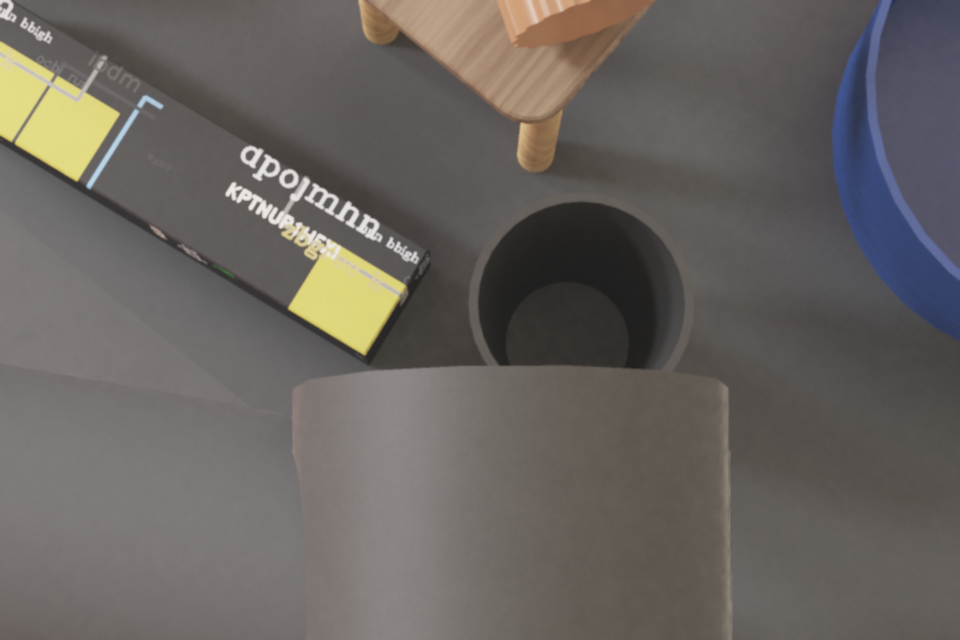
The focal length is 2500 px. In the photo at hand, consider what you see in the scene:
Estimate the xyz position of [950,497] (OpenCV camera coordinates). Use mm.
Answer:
(173, 65, 921)

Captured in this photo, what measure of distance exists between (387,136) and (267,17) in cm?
6.4

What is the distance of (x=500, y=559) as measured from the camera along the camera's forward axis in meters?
0.384

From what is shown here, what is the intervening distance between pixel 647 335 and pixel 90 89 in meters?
0.218

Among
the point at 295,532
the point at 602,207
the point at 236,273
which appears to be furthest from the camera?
the point at 236,273

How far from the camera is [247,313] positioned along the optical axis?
3.042 feet

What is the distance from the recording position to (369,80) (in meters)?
0.939

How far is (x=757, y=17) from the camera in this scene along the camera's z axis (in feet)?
3.093

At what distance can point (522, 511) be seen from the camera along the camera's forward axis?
15.14 inches

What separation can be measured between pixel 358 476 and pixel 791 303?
0.553m

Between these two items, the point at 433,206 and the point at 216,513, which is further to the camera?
the point at 433,206

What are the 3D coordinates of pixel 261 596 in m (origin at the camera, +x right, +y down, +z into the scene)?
(-0.036, 0.045, 0.407)

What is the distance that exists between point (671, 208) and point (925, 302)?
0.101 metres

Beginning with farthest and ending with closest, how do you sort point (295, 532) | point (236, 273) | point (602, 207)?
point (236, 273), point (602, 207), point (295, 532)

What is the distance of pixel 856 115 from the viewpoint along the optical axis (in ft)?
2.853

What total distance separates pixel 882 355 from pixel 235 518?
1.799ft

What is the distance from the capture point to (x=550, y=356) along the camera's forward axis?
0.922 metres

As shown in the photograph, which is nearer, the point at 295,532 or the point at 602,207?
the point at 295,532

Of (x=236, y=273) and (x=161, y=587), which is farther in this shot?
(x=236, y=273)

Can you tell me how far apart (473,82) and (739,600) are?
230 millimetres

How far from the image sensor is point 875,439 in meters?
0.923

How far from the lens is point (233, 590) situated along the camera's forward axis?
0.409 meters

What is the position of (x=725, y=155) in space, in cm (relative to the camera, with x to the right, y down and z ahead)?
(9.2, -6.1, 93.6)
